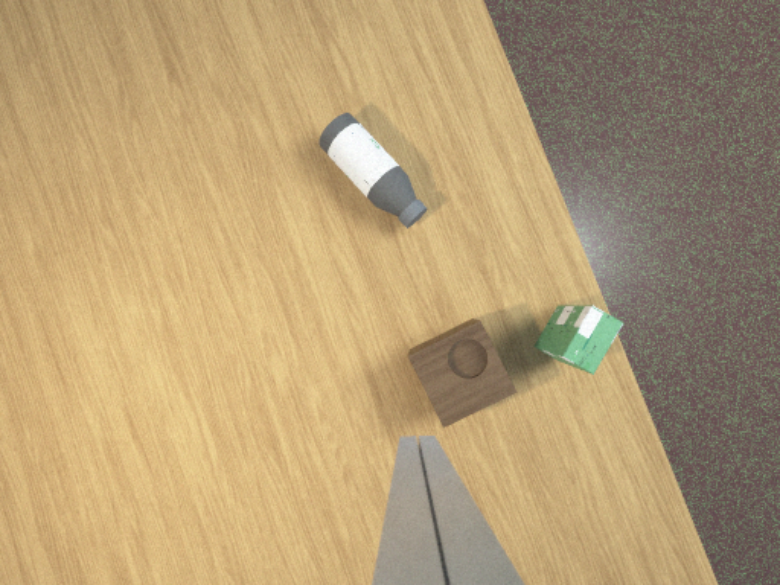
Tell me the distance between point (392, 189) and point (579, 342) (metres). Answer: 0.226
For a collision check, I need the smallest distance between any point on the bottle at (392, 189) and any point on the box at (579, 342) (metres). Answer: 0.173
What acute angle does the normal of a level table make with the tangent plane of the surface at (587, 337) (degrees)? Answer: 90
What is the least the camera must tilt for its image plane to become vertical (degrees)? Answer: 86
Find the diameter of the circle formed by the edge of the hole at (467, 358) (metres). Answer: 0.038
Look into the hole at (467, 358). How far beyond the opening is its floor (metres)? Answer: 0.008
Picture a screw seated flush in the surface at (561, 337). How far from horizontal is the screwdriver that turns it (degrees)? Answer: 0
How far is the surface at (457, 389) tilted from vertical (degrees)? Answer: 90
